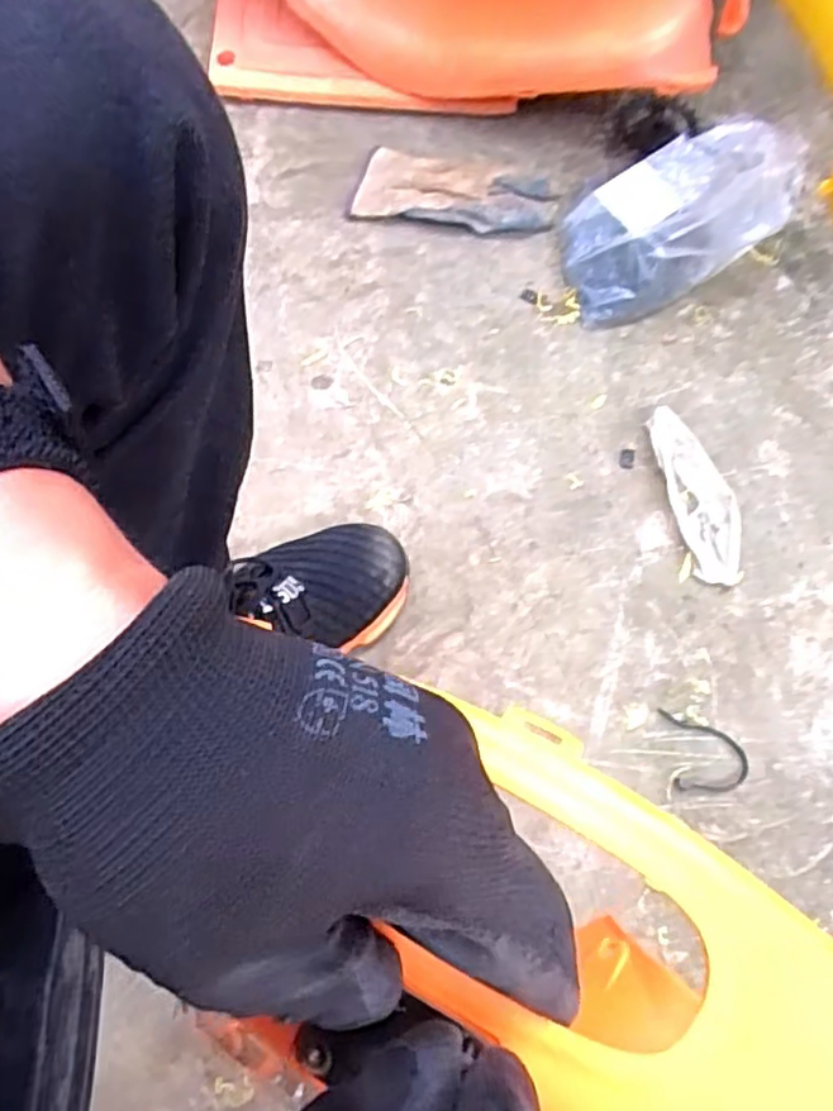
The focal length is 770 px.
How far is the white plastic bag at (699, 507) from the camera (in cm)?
66.5
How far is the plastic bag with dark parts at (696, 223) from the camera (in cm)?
70.9
